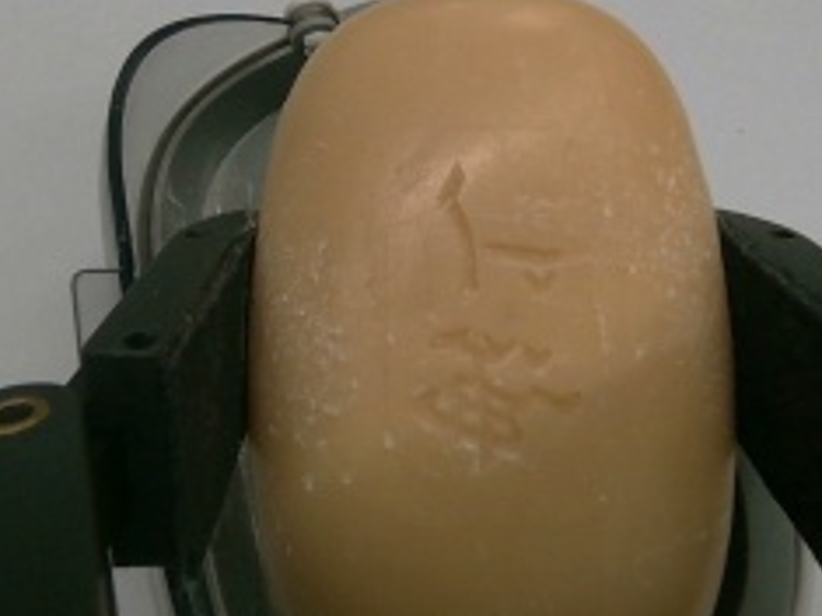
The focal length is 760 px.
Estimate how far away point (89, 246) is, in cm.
16.9
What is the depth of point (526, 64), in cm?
8.5
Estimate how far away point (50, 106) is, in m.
0.19
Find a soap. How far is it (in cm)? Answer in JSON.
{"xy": [494, 372], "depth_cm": 7.3}
